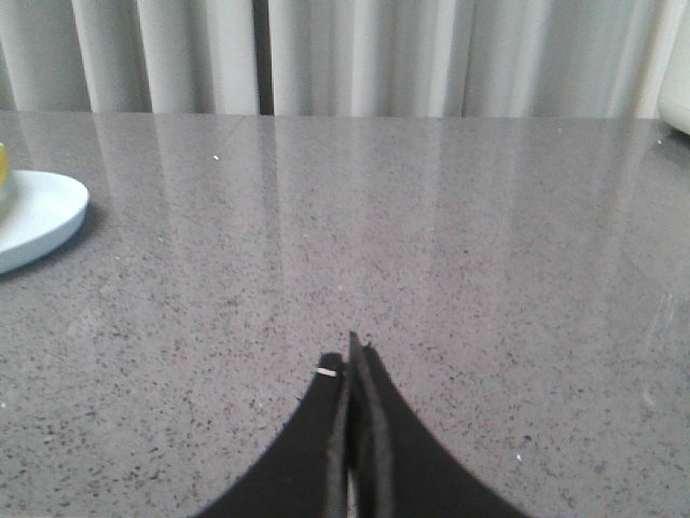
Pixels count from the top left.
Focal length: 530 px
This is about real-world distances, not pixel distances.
line length point x=419, y=63 to point x=552, y=384 = 57.3 centimetres
depth at point x=552, y=384 = 25.5 centimetres
sensor-to-point x=230, y=199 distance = 46.7 centimetres
point x=626, y=104 distance to camera = 75.7 centimetres
distance from camera to point x=80, y=69 = 74.7 centimetres
viewer distance to point x=483, y=242 = 39.3 centimetres
